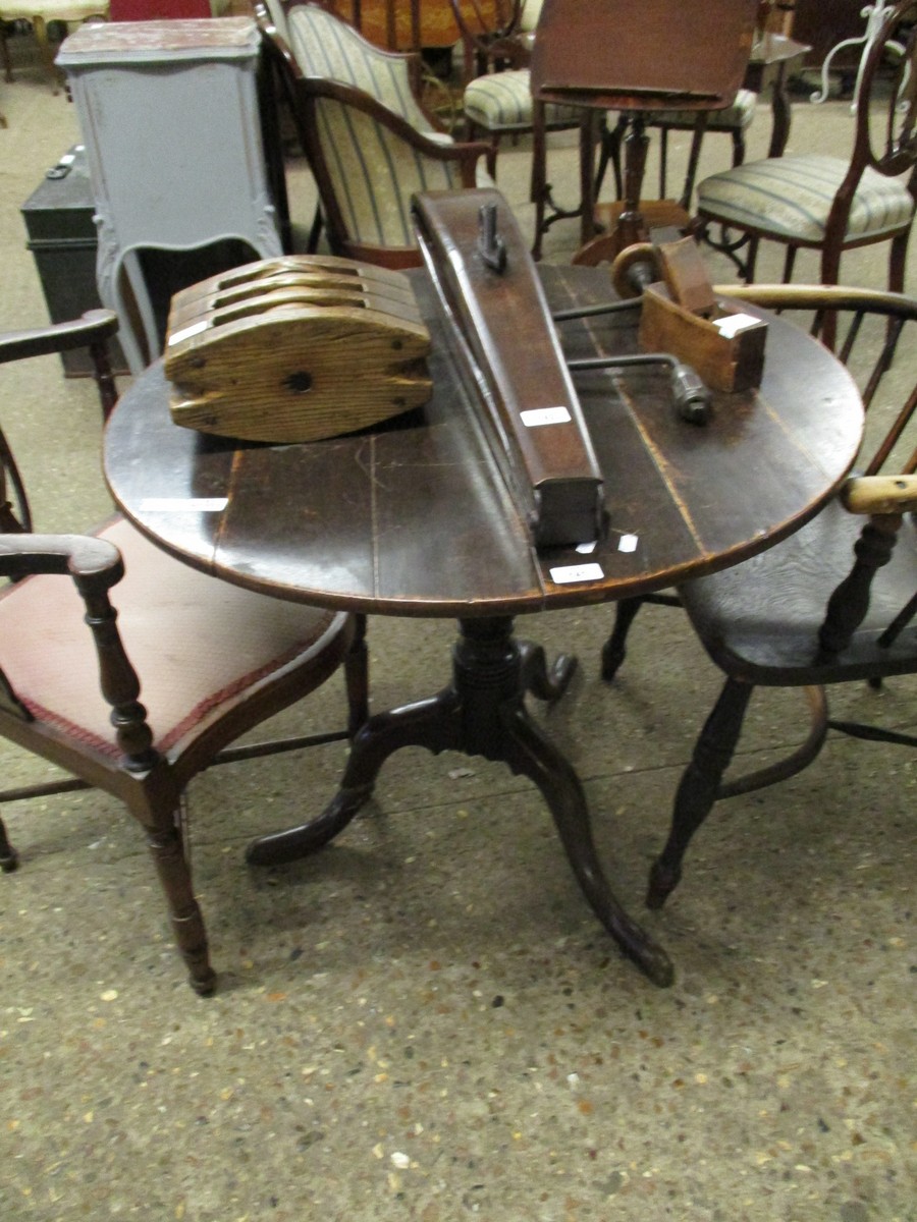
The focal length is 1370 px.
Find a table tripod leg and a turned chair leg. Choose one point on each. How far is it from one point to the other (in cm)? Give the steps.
Table tripod leg: at (580, 838), depth ~ 184.1 cm
Turned chair leg: at (698, 787), depth ~ 171.9 cm
Gap in the image plane ~ 16.1 cm
Depth gap = 184.1 - 171.9 = 12.2 cm
Distance = sqrt(gap in the image plane**2 + depth gap**2) = sqrt(16.1**2 + 12.2**2) = 20.2 cm
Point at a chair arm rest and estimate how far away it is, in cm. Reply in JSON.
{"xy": [391, 120], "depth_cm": 276.1}
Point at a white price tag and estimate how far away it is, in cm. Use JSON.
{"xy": [183, 503], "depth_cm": 142.5}
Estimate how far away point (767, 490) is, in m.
1.416
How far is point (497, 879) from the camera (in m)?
1.927
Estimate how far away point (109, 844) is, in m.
1.979
